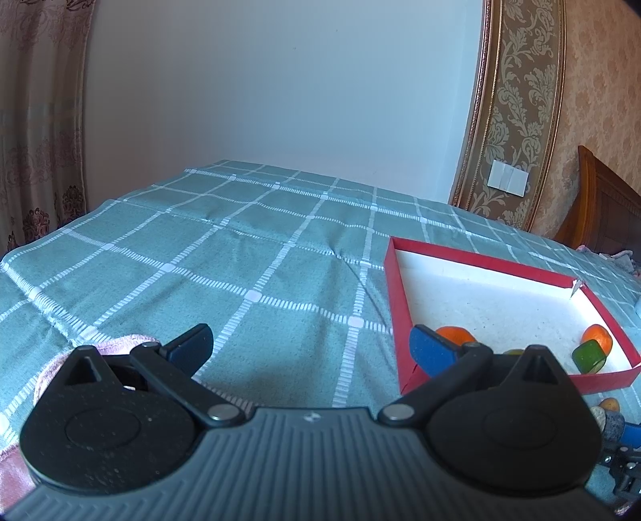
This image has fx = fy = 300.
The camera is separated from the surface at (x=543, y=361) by 79 millimeters.
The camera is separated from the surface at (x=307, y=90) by 762 millimeters.
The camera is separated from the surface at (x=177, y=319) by 207 millimeters.
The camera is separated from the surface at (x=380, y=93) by 757 millimeters.
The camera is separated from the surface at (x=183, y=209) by 391 millimeters.
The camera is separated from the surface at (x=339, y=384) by 180 millimeters.
